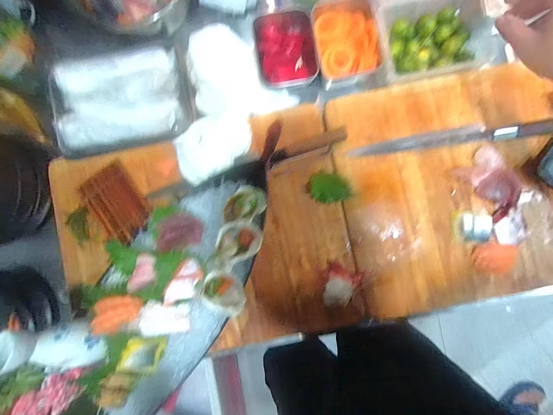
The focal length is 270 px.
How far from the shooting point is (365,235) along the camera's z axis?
1.485 ft

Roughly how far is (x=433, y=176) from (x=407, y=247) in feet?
0.42

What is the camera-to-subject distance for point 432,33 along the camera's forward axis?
18.20 inches

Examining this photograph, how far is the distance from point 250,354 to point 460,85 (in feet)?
4.38

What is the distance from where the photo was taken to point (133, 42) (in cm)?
48.2

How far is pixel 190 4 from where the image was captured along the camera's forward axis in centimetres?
49.4

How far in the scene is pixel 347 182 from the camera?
45.3cm

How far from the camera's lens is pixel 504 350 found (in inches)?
47.95

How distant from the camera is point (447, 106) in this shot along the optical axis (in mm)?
454

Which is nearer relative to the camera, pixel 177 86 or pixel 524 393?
pixel 177 86

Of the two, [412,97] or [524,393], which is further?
[524,393]

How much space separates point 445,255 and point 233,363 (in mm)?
1009

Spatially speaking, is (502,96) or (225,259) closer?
(225,259)

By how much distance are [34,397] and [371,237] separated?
49.7cm

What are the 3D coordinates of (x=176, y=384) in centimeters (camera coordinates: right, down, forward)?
(-14.5, 25.6, 39.0)

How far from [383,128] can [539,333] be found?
1.38m

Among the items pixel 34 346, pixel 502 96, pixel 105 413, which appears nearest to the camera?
pixel 34 346

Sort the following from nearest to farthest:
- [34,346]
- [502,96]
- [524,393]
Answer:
[34,346] < [502,96] < [524,393]

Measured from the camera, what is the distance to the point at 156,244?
0.37 m

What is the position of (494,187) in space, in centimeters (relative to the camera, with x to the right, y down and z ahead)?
(35.2, -3.2, 43.4)

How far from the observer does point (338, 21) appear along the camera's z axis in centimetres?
47.3

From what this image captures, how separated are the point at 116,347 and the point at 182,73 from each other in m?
0.45

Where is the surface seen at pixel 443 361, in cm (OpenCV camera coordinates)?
(32.1, 29.6, 51.8)
